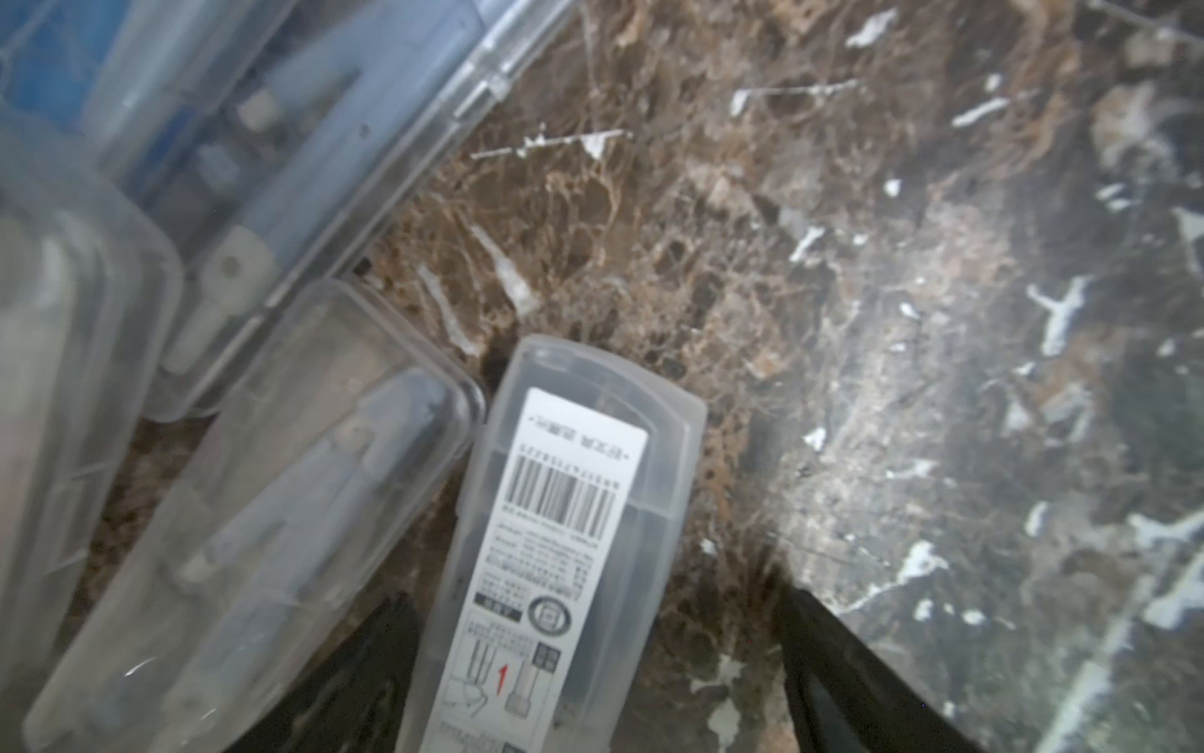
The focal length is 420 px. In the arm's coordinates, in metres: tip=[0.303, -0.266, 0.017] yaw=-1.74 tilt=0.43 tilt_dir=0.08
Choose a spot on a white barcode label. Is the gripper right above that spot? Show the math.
White barcode label: pixel (566, 516)
Going straight down, the gripper lands at: (598, 614)
Error right in the image ≈ -0.005 m
Error up in the image ≈ 0.027 m
Image right, in the arm's axes = (cos(yaw), sin(yaw)) = (cos(-1.74), sin(-1.74)) = (-0.168, -0.986)
Image up, in the arm's axes = (-sin(yaw), cos(yaw)) = (0.986, -0.168)
Move = error right · image right + error up · image up = -0.005 · (-0.168, -0.986) + 0.027 · (0.986, -0.168) = (0.027, 0.000) m
New position = tip + move = (0.303, -0.266) + (0.027, 0.000) = (0.330, -0.266) m
Distance to move = √(0.027² + 0.000²) = 0.027 m
Lined up (within 0.02 m)? 0.027 ≥ 0.02, so no
